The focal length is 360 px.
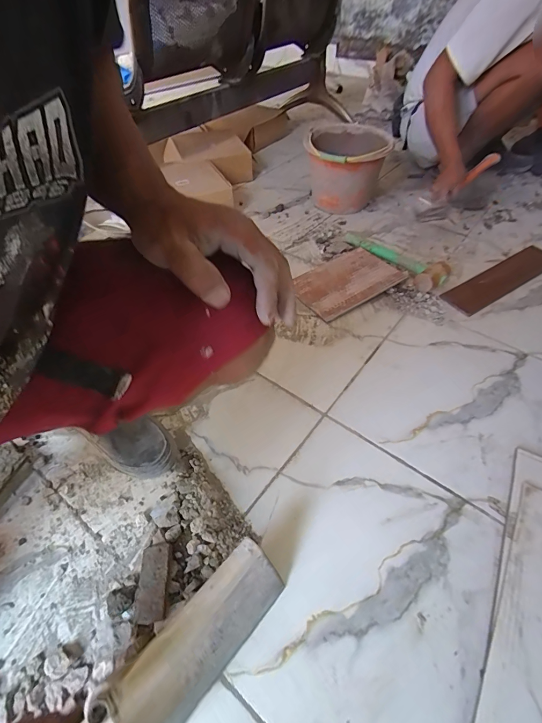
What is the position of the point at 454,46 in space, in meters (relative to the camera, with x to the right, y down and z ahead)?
(0.555, -0.952, 1.077)

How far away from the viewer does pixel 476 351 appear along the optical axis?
799 millimetres

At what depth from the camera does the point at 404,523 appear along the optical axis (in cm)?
55.8

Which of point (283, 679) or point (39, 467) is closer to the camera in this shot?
point (283, 679)

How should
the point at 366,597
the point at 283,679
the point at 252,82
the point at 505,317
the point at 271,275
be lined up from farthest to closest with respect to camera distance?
the point at 252,82 > the point at 505,317 > the point at 366,597 > the point at 283,679 > the point at 271,275

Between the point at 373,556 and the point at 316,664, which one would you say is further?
the point at 373,556

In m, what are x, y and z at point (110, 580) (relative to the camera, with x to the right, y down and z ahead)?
(-0.234, 0.319, 0.519)

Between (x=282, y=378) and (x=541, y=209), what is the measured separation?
133.7cm

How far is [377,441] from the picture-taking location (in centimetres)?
65.8

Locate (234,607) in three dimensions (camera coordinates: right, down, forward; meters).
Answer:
(-0.046, 0.309, 0.447)

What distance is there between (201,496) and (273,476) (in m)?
0.126

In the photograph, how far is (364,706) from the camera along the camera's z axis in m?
0.428

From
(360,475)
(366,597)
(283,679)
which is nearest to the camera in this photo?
(283,679)

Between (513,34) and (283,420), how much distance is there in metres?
1.331

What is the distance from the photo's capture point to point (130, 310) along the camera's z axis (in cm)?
27.8

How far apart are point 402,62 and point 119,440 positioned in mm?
2471

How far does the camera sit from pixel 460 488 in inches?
23.38

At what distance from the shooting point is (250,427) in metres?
0.683

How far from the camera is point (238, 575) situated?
431 mm

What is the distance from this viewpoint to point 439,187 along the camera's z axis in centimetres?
111.2

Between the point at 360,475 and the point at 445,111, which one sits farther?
the point at 445,111

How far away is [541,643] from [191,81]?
1812 millimetres

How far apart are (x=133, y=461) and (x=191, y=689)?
31.4 centimetres
